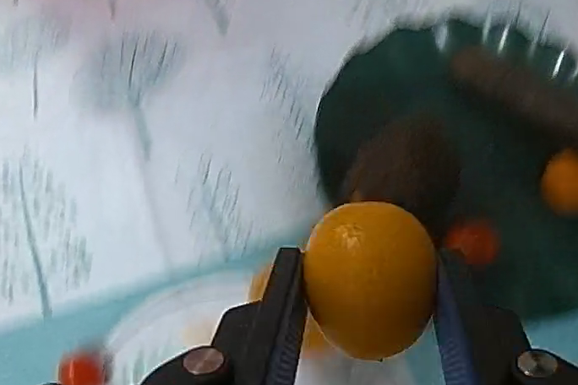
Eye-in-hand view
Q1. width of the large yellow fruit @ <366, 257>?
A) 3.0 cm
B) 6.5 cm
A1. A)

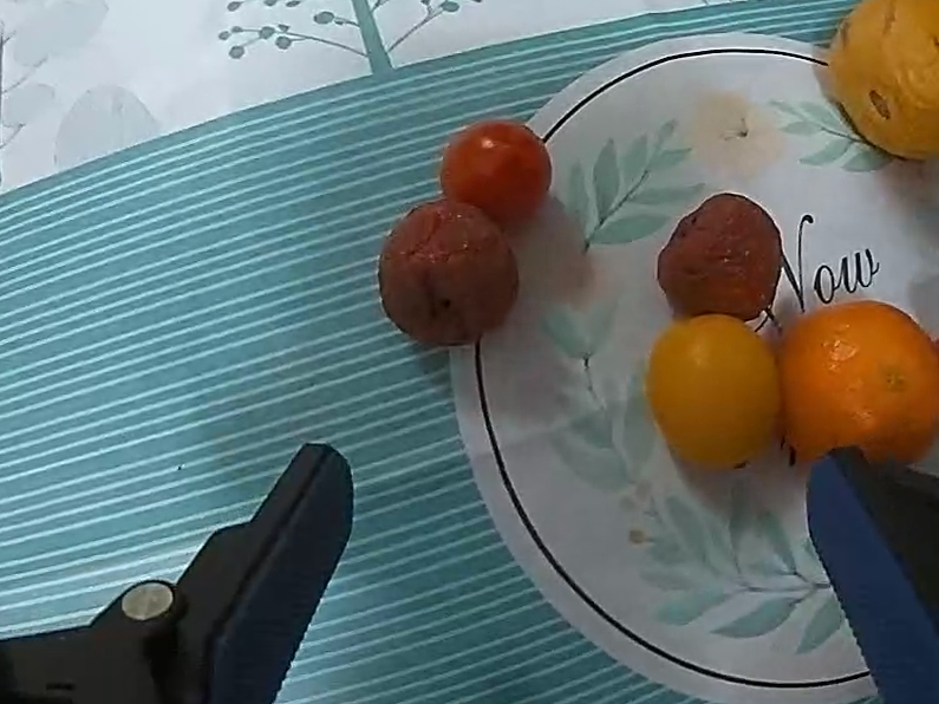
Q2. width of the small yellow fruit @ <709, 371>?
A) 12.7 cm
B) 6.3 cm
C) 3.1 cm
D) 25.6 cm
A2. C)

